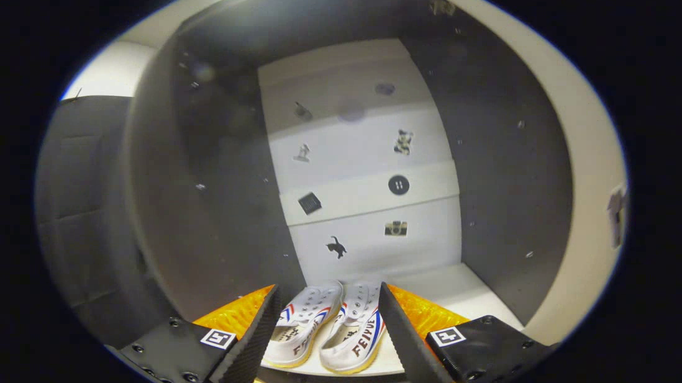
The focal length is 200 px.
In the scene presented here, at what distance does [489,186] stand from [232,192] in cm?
35.4

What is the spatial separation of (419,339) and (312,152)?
1.175 feet

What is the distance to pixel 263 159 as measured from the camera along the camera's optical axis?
0.342 m

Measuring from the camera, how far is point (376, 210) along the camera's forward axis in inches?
14.00

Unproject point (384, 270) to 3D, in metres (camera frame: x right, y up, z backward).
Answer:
(0.085, -0.173, -0.356)

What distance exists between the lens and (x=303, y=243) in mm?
369

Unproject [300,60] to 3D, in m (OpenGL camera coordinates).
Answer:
(-0.087, 0.349, -0.369)

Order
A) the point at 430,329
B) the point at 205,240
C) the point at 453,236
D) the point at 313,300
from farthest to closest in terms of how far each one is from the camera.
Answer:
the point at 453,236, the point at 313,300, the point at 205,240, the point at 430,329

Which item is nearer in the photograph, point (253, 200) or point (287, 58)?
point (253, 200)

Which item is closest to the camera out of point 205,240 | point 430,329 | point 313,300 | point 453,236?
point 430,329

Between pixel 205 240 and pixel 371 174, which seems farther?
pixel 371 174

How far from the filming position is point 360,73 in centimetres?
35.8

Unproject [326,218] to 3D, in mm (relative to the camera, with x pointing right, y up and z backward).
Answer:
(-26, -56, -364)

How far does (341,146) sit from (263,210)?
188 millimetres

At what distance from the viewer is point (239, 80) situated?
0.292 metres

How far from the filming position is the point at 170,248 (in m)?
0.123

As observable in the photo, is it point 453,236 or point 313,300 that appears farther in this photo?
point 453,236

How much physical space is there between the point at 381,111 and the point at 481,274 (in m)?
0.385

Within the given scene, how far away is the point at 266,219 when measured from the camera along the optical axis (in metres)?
0.304

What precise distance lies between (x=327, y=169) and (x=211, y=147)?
207 mm

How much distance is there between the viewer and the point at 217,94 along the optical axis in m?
0.228

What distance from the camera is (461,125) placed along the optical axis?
27.3 cm

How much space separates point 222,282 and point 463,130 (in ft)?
1.334
